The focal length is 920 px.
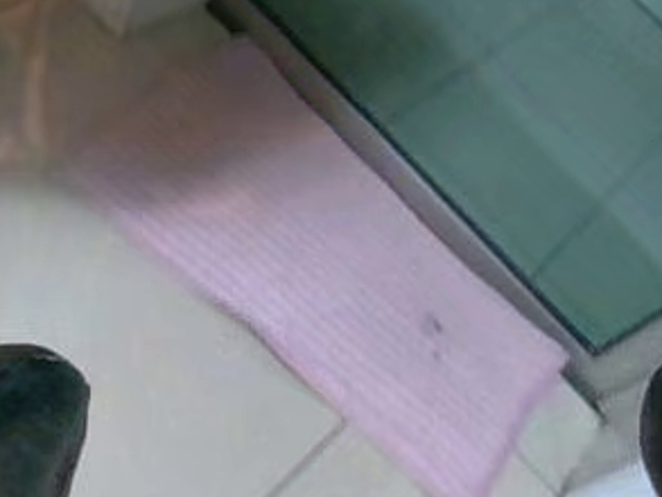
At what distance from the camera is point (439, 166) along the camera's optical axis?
3.976 ft

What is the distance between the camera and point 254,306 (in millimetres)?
925

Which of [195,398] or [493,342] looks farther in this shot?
[493,342]

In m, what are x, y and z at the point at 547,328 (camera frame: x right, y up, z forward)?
(0.253, -0.095, 1.074)

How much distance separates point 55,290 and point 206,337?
151 mm

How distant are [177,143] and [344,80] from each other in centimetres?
29.7

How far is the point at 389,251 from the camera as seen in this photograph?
1.042 metres

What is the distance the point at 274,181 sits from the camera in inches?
39.95

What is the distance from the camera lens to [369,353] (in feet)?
3.163

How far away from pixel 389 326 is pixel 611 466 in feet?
0.894

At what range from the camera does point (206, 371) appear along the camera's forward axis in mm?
866

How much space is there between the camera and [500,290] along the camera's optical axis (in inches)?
42.56

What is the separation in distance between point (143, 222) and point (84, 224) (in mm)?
60

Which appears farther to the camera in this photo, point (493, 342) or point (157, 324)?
point (493, 342)

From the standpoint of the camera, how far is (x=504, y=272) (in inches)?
42.00

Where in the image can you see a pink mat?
(324, 274)

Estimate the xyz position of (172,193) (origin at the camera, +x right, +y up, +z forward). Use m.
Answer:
(-0.164, 0.056, 0.944)
